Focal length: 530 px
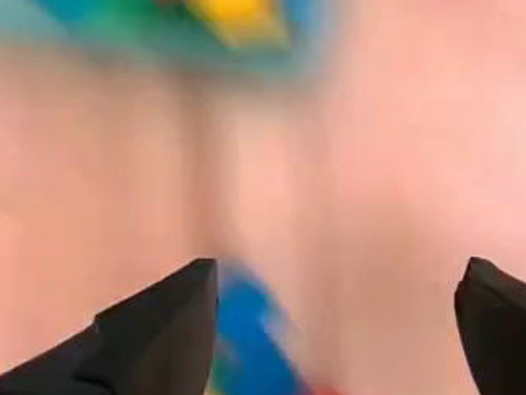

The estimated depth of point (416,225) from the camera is 24.8 cm.
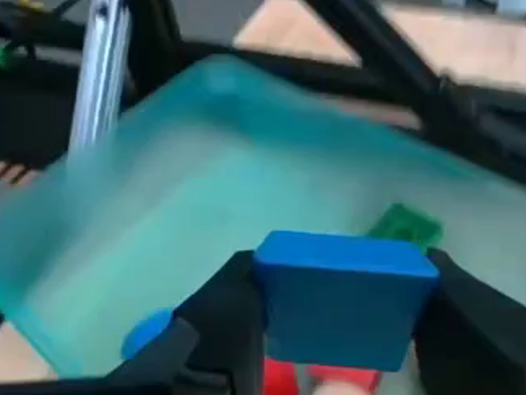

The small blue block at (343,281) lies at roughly 9.1 cm from the camera.
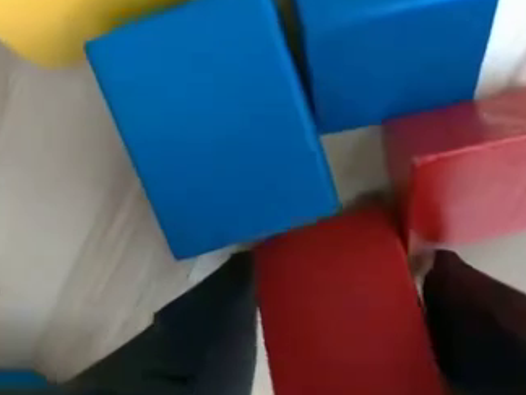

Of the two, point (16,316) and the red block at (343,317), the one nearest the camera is the red block at (343,317).
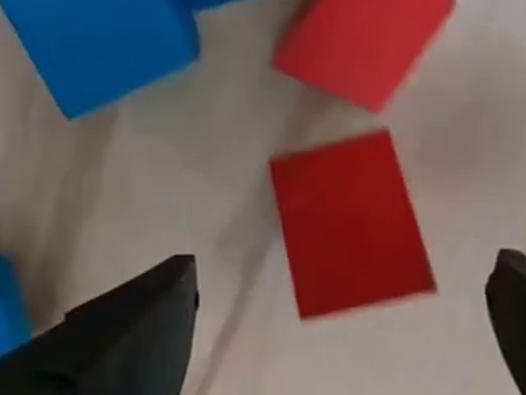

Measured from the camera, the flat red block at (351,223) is 12.0 cm away.
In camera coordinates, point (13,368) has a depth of 6.3 cm.
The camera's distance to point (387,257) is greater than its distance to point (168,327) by 2.7 cm.
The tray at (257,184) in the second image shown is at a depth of 34.0 cm.
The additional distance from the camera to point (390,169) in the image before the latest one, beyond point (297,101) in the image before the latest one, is 2.2 cm.
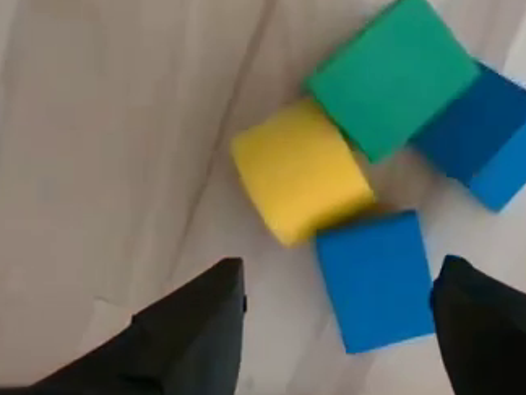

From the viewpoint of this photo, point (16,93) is 16.1 cm away.
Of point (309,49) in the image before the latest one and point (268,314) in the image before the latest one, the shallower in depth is point (309,49) in the image before the latest one.
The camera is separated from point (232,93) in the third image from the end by 7.8 cm.
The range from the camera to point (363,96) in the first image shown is 26.1 cm.
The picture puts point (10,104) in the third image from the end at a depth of 10.5 cm.
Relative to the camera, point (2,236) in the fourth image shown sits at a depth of 14.3 cm.
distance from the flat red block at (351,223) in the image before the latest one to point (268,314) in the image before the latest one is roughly 4.5 cm
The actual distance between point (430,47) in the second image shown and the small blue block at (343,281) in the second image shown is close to 37.5 cm.
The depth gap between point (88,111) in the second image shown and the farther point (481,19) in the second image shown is 11.0 cm.
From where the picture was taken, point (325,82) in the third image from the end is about 8.7 cm away.
